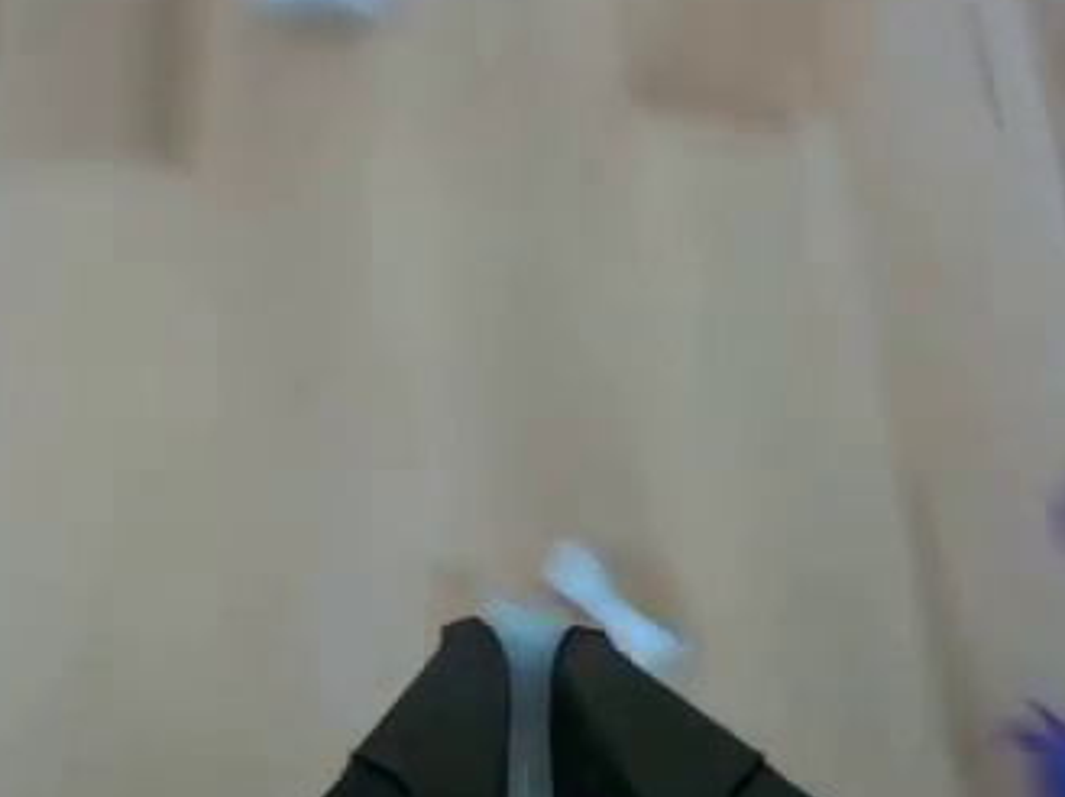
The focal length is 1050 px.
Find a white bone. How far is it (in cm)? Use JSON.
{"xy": [577, 578], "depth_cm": 18.1}
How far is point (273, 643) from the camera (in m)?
0.17
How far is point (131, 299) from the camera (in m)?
0.19
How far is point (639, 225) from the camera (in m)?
0.20
